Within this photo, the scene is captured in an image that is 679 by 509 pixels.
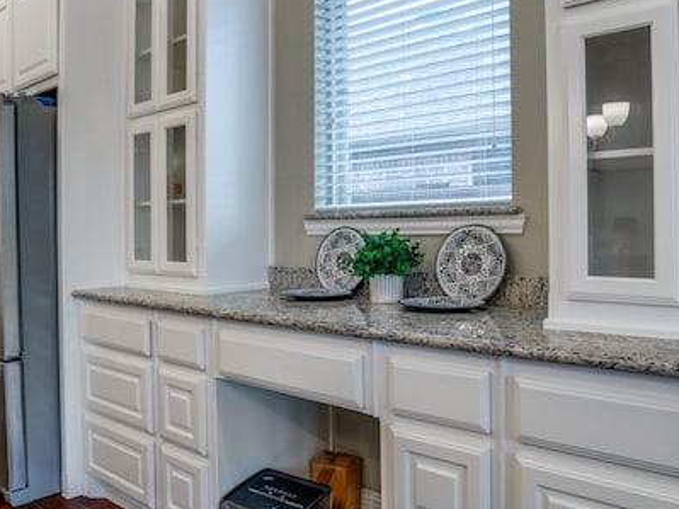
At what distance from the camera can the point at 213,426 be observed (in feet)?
6.93

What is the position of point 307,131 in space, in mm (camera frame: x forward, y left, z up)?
(2654, 147, 557)

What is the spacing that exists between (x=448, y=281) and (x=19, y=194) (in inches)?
75.3

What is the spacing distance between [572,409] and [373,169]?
1.43 m

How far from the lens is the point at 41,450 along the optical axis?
8.80 ft

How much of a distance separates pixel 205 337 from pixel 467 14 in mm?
1545

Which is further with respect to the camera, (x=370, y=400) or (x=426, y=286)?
(x=426, y=286)

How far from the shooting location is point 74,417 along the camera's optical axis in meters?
2.73

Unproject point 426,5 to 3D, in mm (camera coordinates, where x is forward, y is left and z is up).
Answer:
(2320, -345, 990)

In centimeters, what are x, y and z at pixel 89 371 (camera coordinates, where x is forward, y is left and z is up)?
(268, 114, -53)

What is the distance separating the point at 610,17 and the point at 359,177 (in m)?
1.26

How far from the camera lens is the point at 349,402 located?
1.72 m

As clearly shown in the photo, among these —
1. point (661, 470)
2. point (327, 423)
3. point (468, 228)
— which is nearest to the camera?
point (661, 470)

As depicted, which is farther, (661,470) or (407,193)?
(407,193)

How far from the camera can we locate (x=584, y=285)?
1.53m

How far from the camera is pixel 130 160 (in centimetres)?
285

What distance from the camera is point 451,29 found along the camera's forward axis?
2246 mm

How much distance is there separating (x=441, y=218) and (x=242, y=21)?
1.28 meters

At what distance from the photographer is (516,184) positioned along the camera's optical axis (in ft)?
6.80

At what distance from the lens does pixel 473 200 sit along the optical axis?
2208 millimetres

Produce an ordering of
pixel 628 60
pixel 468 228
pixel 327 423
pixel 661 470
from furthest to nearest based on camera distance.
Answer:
pixel 327 423 > pixel 468 228 > pixel 628 60 > pixel 661 470

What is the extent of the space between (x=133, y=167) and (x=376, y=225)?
4.14 feet
